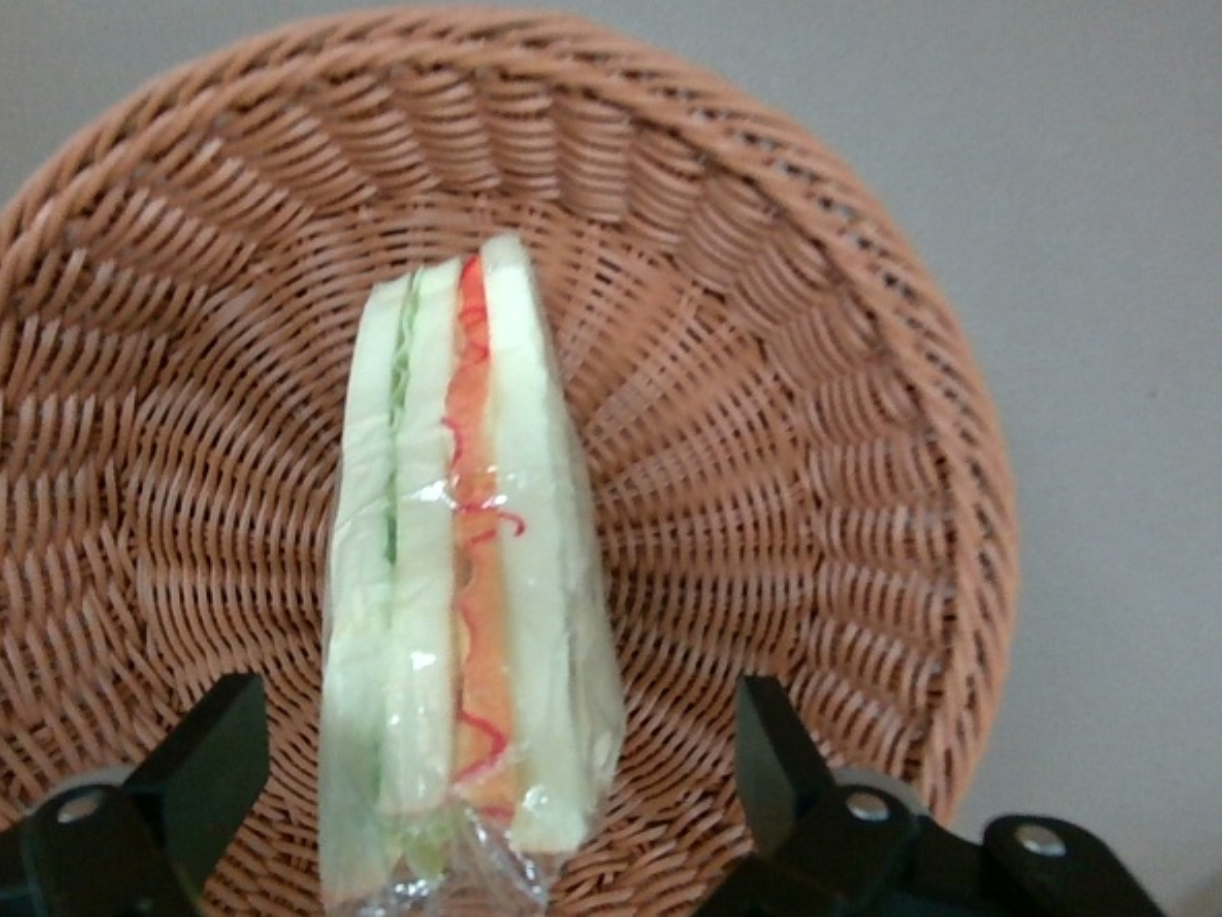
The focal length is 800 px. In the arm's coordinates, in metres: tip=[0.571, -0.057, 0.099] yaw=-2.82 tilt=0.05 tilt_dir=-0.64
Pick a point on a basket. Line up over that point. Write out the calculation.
Basket: pixel (122, 422)
Spot straight below the gripper: (507, 688)
Offset right in the image ≈ -0.126 m
Offset up in the image ≈ 0.046 m
Image right, in the arm's axes = (cos(yaw), sin(yaw)) = (cos(-2.82), sin(-2.82)) = (-0.949, -0.316)
Image up, in the arm's axes = (-sin(yaw), cos(yaw)) = (0.316, -0.949)
Move = offset right × image right + offset up × image up = -0.126 × (-0.949, -0.316) + 0.046 × (0.316, -0.949) = (0.134, -0.004) m
New position = tip + move = (0.571, -0.057) + (0.134, -0.004) = (0.705, -0.061) m
Length of the move = √(0.134² + (-0.004)²) = 0.134 m
Lined up to begin with (within 0.02 m)? 0.134 ≥ 0.02, so no
